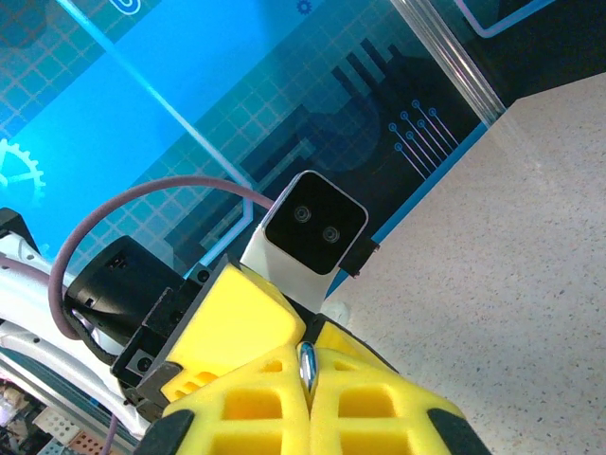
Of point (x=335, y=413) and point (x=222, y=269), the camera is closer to point (x=335, y=413).
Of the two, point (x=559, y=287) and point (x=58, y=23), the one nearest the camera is point (x=559, y=287).
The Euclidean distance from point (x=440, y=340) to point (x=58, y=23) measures 30.6 inches.
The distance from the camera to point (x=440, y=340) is 16.0 inches.
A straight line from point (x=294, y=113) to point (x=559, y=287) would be 21.7 inches long.
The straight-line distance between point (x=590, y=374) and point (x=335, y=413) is 11.9 inches.
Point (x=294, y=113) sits 29.0 inches from the camera.
